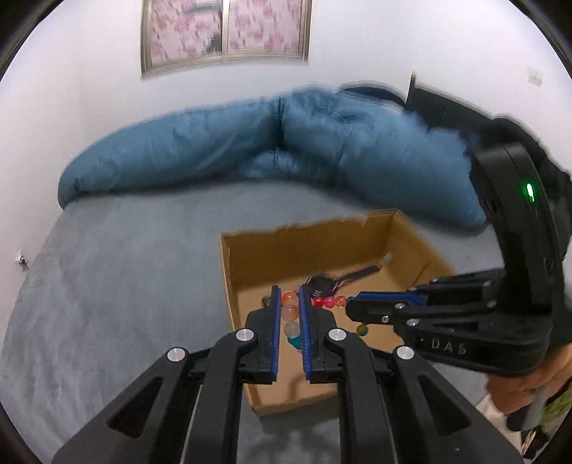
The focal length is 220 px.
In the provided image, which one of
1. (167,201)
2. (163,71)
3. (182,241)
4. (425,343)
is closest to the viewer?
(425,343)

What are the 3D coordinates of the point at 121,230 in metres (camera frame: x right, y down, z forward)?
(-0.403, -0.026, 0.428)

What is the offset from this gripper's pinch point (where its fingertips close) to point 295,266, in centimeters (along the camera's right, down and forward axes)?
(1.5, 0.8, 22.6)

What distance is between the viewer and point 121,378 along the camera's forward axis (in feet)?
0.63

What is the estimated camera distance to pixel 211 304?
31.9cm

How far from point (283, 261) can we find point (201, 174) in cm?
41.4

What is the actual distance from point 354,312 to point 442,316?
0.248ft

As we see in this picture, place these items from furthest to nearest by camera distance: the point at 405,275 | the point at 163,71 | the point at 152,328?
the point at 163,71, the point at 405,275, the point at 152,328

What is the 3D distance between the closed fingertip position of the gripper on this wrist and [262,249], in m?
0.19

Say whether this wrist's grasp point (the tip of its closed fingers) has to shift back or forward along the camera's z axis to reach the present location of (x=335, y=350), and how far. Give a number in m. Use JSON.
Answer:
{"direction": "back", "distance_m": 0.059}

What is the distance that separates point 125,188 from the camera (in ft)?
1.77

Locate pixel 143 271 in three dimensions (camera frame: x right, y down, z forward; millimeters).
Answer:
(-269, 57, 349)

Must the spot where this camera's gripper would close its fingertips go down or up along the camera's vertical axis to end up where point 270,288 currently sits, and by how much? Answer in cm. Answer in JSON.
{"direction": "down", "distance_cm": 4.3}

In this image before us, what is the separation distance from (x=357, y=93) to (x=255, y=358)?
101.6 cm

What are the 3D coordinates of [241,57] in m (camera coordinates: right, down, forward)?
(-0.357, -1.455, 1.267)

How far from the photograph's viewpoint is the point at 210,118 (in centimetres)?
52.7

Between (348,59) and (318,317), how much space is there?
7.127 feet

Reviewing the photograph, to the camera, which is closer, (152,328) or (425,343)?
(425,343)

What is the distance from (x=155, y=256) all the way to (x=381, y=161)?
1.746 feet

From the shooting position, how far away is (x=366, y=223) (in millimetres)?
346

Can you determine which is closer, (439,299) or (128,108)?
(439,299)

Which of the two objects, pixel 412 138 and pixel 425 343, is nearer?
pixel 425 343

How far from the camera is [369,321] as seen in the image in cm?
15.1

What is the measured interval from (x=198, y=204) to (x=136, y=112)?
152.6 centimetres

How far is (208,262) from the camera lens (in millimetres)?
387

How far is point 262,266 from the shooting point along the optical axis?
333 millimetres

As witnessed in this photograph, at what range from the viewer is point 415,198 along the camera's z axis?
48.6cm
